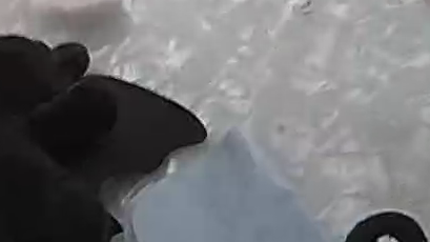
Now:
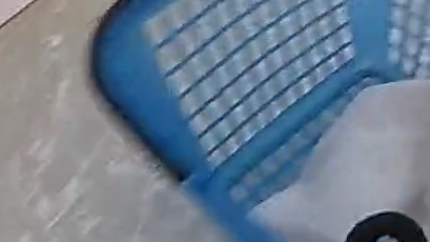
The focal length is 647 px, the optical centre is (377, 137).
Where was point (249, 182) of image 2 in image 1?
out of view
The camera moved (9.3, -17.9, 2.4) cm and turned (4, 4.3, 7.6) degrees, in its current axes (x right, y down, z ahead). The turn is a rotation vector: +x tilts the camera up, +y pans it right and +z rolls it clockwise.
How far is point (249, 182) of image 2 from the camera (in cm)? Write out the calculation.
In image 1: out of view, so can't triangulate
Estimated depth ~ 34.6 cm
